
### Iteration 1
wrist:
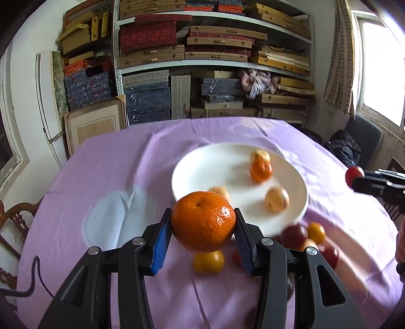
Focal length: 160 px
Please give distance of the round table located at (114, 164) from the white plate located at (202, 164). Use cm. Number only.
24.2

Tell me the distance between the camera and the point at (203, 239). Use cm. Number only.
9.0

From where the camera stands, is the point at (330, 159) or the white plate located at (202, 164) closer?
white plate located at (202, 164)


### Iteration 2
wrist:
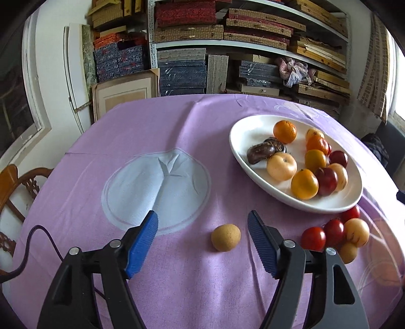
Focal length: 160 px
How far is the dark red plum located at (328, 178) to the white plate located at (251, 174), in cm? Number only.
11.0

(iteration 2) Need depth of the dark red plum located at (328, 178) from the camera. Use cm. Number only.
15.7

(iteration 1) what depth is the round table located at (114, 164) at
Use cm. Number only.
37.3

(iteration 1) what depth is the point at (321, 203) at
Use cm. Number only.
25.6

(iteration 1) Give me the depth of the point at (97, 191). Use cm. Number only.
29.0

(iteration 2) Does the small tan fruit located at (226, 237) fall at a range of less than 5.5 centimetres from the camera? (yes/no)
no

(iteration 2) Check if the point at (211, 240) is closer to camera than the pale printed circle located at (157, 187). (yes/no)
yes

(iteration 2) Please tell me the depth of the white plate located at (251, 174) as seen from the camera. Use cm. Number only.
17.4

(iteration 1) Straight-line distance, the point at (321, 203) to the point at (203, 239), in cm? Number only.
30.1

